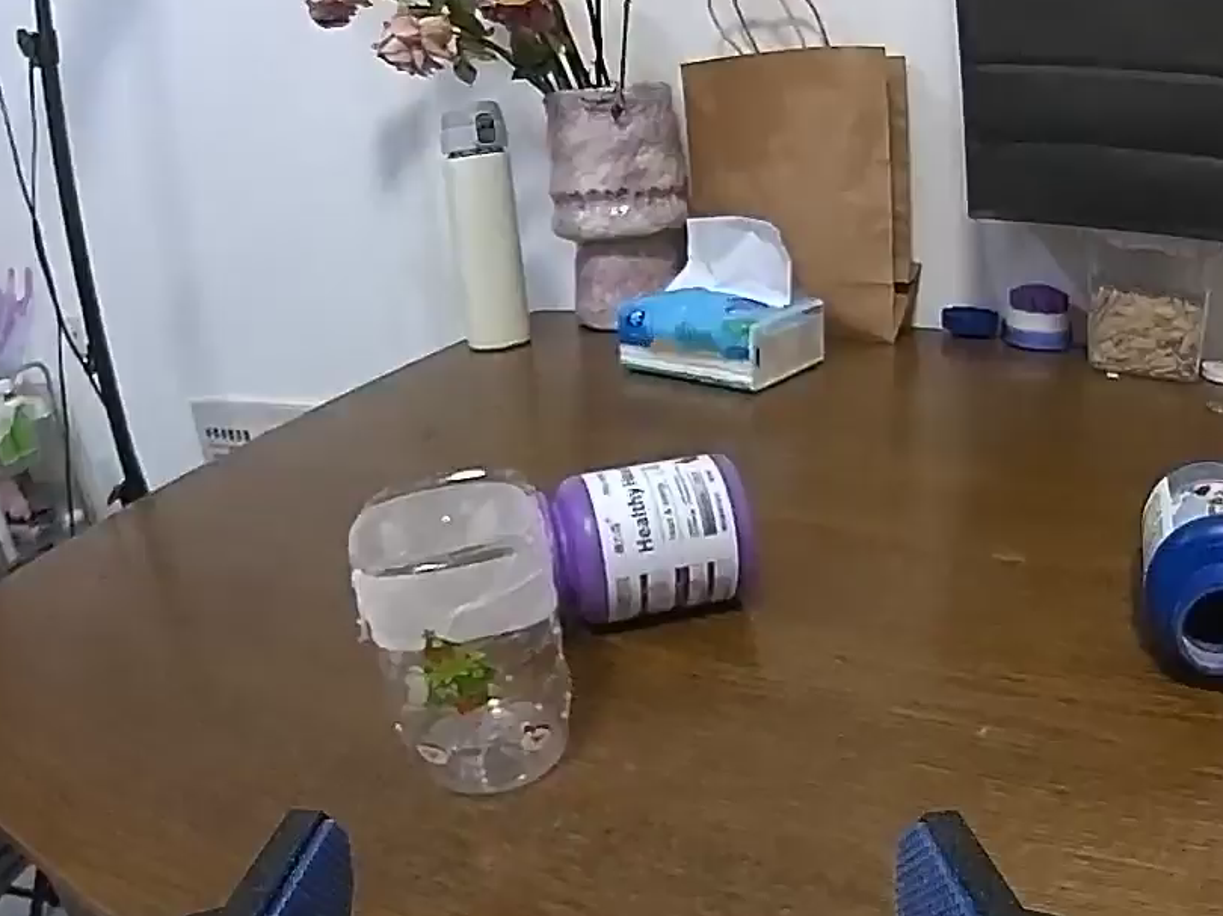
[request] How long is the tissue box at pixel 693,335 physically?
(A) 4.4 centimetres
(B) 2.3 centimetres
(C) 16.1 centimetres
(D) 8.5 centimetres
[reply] (C) 16.1 centimetres
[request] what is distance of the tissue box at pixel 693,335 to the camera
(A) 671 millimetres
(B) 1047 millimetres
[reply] (A) 671 millimetres
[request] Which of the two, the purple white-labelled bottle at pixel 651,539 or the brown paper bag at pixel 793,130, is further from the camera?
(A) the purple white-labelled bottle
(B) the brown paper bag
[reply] (B) the brown paper bag
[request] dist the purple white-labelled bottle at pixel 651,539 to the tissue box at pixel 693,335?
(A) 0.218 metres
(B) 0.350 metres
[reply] (B) 0.350 metres
